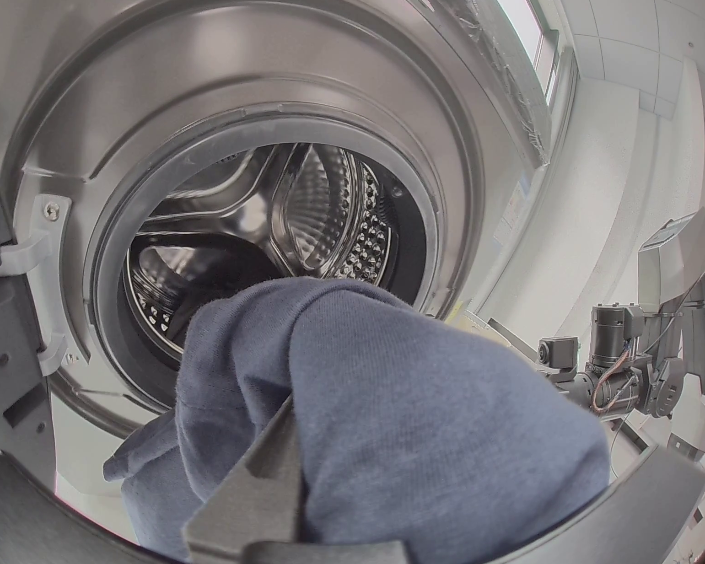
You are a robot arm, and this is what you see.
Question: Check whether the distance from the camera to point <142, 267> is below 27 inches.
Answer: Yes.

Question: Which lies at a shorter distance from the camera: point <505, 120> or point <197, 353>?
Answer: Point <197, 353>.

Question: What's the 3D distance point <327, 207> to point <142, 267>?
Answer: 15.7 inches.

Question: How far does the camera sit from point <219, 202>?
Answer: 13.6 inches.

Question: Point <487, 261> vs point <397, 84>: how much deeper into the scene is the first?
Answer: 7.8 inches.

